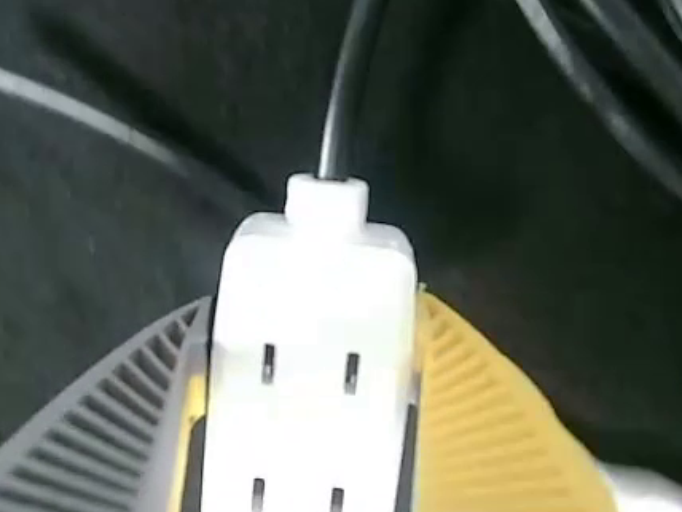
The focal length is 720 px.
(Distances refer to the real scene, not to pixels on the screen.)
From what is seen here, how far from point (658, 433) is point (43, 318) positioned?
12.1 centimetres

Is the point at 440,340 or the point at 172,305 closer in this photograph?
the point at 440,340

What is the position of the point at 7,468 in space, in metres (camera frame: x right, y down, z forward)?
(-0.038, 0.024, 0.082)

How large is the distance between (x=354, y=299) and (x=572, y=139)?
4.9 centimetres

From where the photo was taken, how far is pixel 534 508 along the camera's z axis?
0.261ft

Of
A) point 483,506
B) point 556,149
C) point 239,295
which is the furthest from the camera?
point 556,149

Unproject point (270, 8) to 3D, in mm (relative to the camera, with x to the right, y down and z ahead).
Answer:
(-12, -41, 119)

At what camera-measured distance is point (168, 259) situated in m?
0.136

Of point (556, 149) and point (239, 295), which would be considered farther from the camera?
point (556, 149)

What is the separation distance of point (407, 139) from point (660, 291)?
0.052 metres

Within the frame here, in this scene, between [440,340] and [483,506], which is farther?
[440,340]

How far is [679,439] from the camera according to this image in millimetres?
146

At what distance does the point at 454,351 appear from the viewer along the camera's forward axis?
108 millimetres

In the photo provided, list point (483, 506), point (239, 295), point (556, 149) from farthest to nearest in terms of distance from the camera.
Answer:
1. point (556, 149)
2. point (239, 295)
3. point (483, 506)

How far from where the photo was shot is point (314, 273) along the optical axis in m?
0.104

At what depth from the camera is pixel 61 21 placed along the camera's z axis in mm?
121

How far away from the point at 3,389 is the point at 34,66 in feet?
0.226

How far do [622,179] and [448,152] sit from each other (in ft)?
0.096

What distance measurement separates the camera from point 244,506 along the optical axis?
115 mm

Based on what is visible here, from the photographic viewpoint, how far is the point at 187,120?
126 millimetres

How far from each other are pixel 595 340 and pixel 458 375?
4.6cm

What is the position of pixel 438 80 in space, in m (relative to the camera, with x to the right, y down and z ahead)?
(0.016, -0.029, 0.122)

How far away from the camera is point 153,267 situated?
0.137 m
